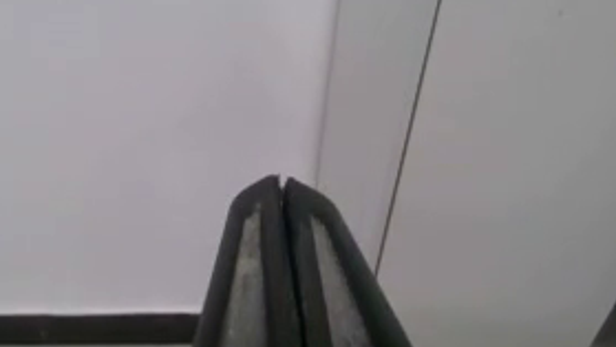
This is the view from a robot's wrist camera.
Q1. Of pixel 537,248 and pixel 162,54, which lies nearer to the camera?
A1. Pixel 537,248.

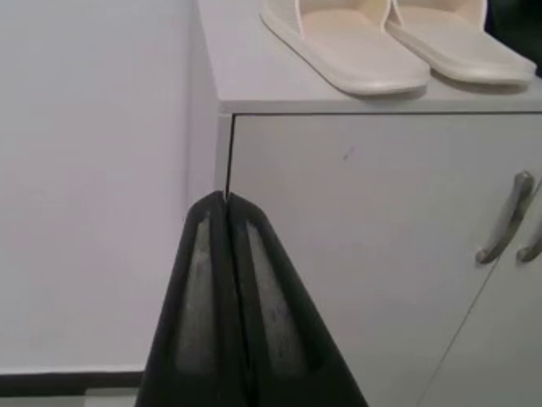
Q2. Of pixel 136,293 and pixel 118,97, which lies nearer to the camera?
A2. Pixel 118,97.

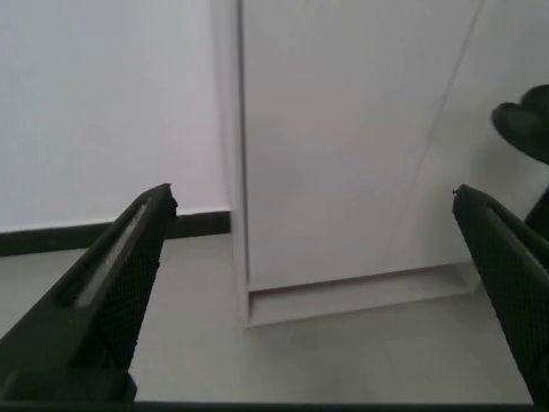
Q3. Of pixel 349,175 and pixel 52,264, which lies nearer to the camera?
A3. Pixel 349,175.

